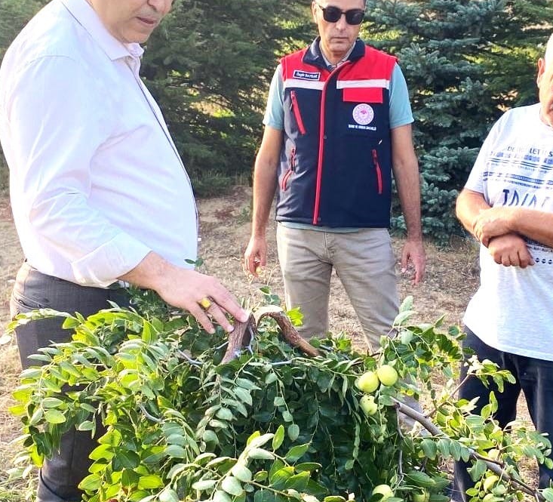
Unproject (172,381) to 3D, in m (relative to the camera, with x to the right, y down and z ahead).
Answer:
(-0.21, 0.26, 1.48)

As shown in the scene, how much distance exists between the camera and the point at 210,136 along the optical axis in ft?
34.2

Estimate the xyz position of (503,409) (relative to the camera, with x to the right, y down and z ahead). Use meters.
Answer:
(0.90, 0.62, 2.82)

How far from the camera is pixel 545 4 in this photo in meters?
8.03

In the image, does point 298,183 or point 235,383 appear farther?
point 298,183

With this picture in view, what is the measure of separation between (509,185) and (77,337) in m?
1.86

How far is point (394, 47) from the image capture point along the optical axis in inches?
340

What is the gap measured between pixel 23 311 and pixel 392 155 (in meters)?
2.23

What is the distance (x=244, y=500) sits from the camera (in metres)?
1.03

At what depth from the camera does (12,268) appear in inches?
308

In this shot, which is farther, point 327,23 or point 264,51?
point 264,51

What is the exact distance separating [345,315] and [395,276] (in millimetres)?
2770

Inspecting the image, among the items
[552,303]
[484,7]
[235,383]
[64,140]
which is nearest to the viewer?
[235,383]

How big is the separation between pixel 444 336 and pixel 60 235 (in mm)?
969

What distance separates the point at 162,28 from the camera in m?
9.20

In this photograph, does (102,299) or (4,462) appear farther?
(4,462)

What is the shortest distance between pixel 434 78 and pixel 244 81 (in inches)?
114

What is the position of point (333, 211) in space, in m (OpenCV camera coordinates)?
(0.28, -0.19, 3.55)

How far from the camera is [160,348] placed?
1290 millimetres

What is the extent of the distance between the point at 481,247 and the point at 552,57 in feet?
2.52

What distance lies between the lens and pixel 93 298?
2.05 metres

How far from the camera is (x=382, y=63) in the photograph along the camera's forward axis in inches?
140

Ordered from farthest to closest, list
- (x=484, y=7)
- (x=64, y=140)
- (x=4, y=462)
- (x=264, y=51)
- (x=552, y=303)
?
(x=264, y=51) → (x=484, y=7) → (x=4, y=462) → (x=552, y=303) → (x=64, y=140)
